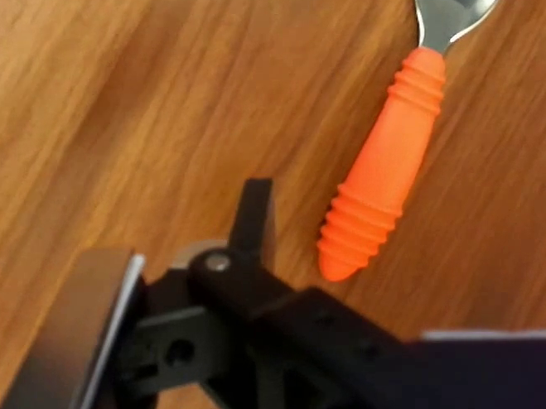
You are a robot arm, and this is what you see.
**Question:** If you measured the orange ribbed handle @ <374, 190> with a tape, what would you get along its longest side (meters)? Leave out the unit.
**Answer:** 0.085

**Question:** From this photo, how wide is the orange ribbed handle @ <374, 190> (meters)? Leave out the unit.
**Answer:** 0.020

